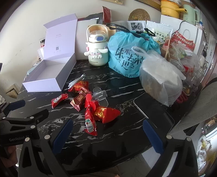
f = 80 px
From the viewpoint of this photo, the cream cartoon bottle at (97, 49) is 29.8 cm away.
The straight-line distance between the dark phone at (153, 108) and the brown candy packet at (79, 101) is 22.0 cm.
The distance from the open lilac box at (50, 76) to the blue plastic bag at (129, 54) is 36.6 cm.
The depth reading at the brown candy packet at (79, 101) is 23.1 cm.
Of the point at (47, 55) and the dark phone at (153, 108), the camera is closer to the dark phone at (153, 108).
